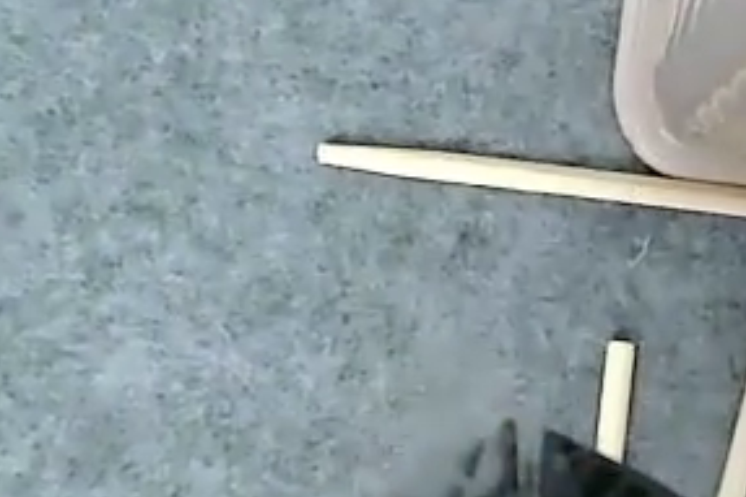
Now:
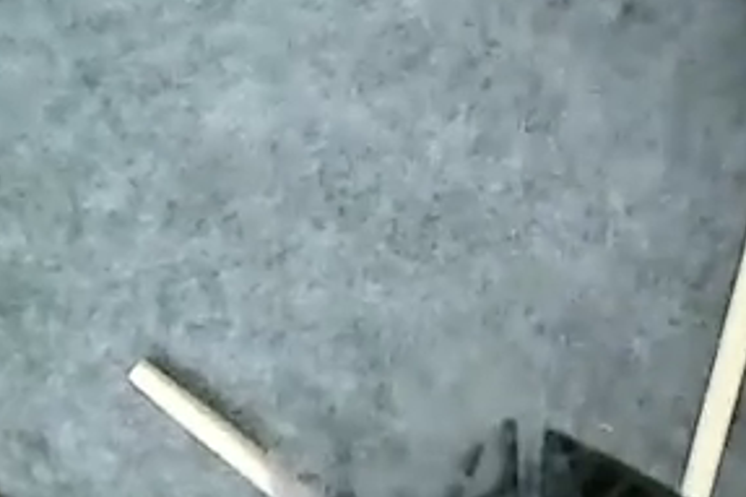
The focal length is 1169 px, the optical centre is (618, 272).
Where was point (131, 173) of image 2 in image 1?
[34, 437]
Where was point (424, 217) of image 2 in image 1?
[304, 443]
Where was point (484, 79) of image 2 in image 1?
[343, 314]
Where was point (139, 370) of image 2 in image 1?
out of view
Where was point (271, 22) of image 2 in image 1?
[148, 289]
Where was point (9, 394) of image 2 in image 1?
out of view
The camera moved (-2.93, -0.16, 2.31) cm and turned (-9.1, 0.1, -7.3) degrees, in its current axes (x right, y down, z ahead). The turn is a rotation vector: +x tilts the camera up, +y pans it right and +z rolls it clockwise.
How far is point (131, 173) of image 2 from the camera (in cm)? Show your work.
Match in image 1: (34, 437)
Lens distortion: small
Without the rotation = (34, 437) rotated by (9.1, -0.1, 7.3) degrees = (30, 176)
Disparity in x = 30 - 131 = -101 px
Pixels from centre = 30 - 618 = -588 px
Depth = (focal length × move right - pixels from centre × move ahead) / disparity = (1169 × (-2.93) - (-588) × 2.31) / (-101) = (-3425.17 - (-1358.28)) / (-101) = -2066.89 / (-101) = 20.5 cm
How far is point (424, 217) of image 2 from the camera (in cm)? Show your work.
Match in image 1: (304, 443)
Lens distortion: small
Without the rotation = (304, 443) rotated by (9.1, -0.1, 7.3) degrees = (297, 216)
Disparity in x = 297 - 424 = -127 px
Pixels from centre = 297 - 618 = -321 px
Depth = (focal length × move right - pixels from centre × move ahead) / disparity = (1169 × (-2.93) - (-321) × 2.31) / (-127) = (-3425.17 - (-741.51)) / (-127) = -2683.66 / (-127) = 21.1 cm
